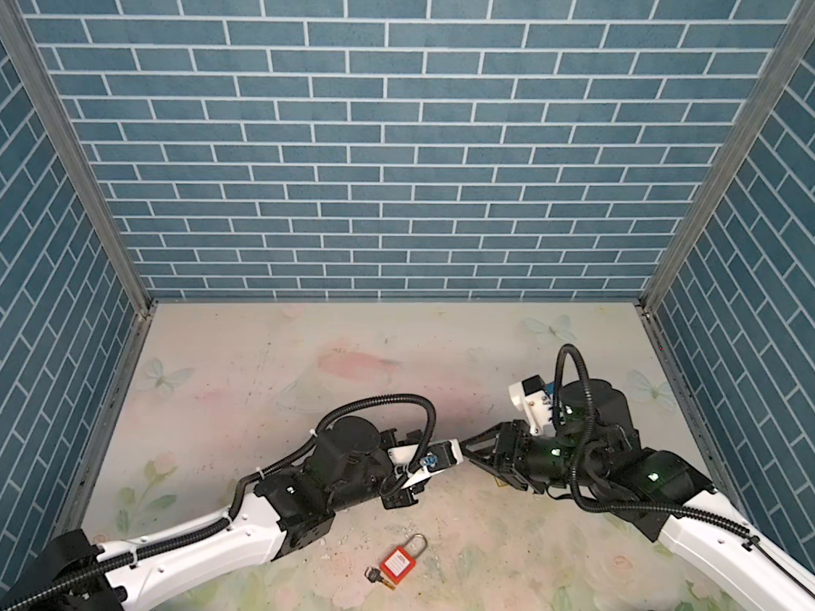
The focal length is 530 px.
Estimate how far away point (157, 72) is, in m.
0.88
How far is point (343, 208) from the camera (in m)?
1.08
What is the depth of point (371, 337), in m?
1.17
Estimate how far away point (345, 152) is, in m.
0.99
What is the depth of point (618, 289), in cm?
125.7
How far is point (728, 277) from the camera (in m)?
1.01
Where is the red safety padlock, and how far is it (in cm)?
(396, 567), 83.8 cm
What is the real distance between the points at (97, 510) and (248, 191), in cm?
64.4
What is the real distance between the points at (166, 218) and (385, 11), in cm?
58.4
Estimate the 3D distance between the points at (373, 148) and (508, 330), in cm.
49.4
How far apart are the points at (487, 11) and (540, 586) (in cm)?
88.9
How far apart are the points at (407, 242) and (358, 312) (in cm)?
19.8
